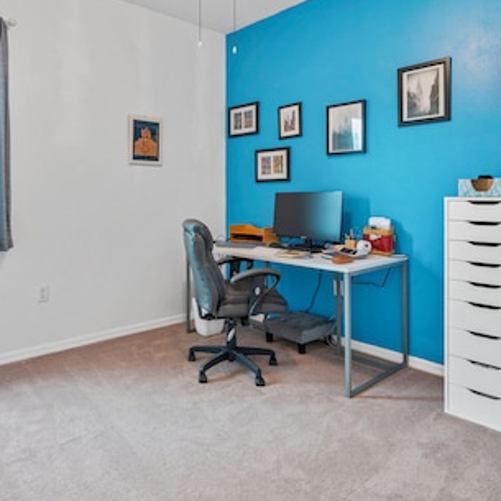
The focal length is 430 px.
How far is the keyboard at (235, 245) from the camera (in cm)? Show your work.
Edges: (214, 244), (261, 244)
Actual span ≈ 38.3 cm
Span in the image = 261 - 214 = 47 px
Depth = focal length × actual span / span in the image = 430 × 38.3 / 47 = 350.4 cm
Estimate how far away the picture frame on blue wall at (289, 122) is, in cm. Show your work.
Edges: (290, 103), (290, 138)
Actual span ≈ 30.0 cm
Span in the image = 138 - 103 = 35 px
Depth = focal length × actual span / span in the image = 430 × 30.0 / 35 = 368.6 cm
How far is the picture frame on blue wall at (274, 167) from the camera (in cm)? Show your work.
Edges: (254, 165), (289, 165)
Actual span ≈ 31.3 cm
Span in the image = 289 - 254 = 35 px
Depth = focal length × actual span / span in the image = 430 × 31.3 / 35 = 384.5 cm
